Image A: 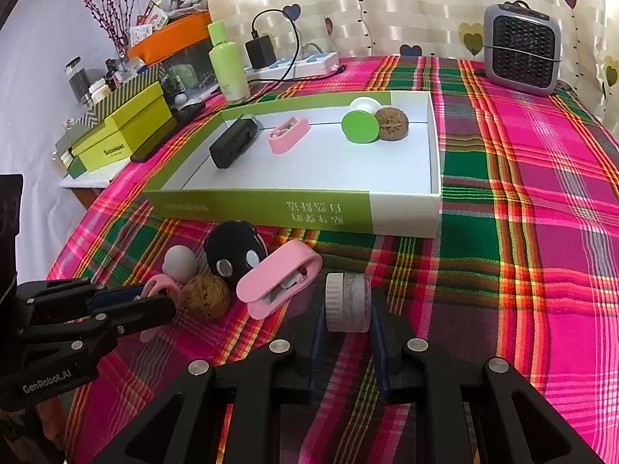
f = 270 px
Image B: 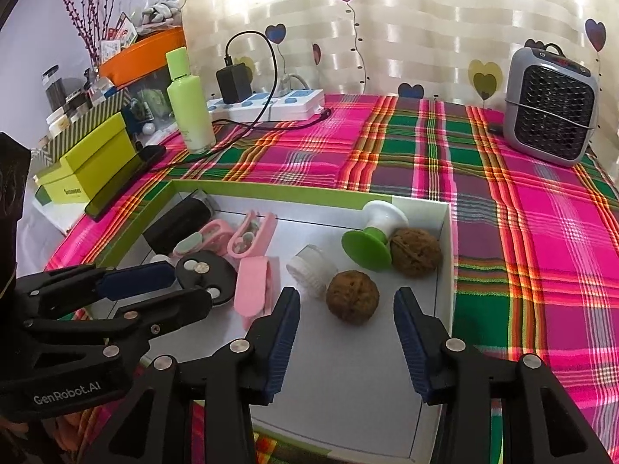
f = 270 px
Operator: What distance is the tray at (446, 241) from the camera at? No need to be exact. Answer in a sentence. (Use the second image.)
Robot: It's roughly 14 cm from the lens.
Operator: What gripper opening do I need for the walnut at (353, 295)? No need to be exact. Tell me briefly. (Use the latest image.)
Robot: 3 cm, roughly.
